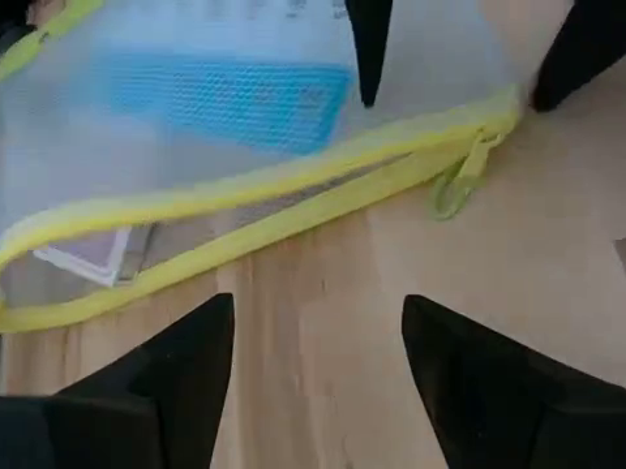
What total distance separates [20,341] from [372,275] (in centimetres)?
24.7

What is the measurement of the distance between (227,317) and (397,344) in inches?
4.50

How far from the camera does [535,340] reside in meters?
0.170

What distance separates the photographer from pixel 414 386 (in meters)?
0.181

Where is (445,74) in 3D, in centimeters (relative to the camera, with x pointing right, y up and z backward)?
(6.2, 7.5, -20.5)

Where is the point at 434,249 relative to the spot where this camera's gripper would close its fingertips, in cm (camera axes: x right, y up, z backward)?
(5.1, 1.2, -8.3)

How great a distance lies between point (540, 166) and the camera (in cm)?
18.5

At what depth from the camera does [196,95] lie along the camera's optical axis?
0.249 metres

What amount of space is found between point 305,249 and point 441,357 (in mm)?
132

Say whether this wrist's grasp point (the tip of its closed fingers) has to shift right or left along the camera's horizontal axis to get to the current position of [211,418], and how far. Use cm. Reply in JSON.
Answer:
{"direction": "left", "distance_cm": 2.2}

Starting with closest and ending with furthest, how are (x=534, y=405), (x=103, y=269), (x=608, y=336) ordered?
(x=534, y=405)
(x=608, y=336)
(x=103, y=269)

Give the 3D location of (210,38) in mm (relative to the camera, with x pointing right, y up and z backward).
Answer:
(-64, 122, -259)

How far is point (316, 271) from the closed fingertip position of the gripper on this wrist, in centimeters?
10.0

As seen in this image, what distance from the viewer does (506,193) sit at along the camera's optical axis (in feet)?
0.614

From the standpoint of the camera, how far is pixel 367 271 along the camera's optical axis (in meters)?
0.201

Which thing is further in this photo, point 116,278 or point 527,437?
point 116,278

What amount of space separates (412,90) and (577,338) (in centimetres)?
12.6

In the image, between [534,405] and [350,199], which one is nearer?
[534,405]

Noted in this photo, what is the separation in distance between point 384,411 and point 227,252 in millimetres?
110

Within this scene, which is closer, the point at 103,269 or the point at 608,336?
the point at 608,336

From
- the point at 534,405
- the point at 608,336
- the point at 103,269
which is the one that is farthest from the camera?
the point at 103,269

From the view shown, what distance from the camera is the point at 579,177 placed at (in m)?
0.178

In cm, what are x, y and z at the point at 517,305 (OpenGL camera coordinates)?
(8.1, -2.8, -17.5)

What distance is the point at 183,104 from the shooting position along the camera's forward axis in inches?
9.85

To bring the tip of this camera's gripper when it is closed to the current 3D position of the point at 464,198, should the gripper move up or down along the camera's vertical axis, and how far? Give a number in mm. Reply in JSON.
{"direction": "up", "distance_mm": 35}

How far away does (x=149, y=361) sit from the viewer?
2.58 inches

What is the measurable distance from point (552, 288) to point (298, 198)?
11.7cm
